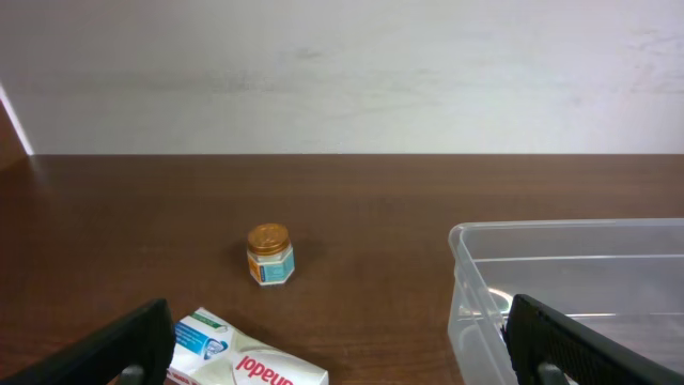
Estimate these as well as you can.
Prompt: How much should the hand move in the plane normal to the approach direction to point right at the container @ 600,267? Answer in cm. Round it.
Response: Right by 22 cm; down by 11 cm

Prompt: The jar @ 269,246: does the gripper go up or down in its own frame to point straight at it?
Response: Down

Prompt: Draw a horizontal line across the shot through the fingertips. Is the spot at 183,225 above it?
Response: Yes

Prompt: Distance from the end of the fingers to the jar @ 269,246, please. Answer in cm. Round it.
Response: Approx. 24 cm

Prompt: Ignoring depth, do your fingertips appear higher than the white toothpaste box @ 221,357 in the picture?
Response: Yes

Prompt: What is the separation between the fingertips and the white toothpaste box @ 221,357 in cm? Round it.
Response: Approx. 18 cm

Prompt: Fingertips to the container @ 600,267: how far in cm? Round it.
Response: Approx. 29 cm

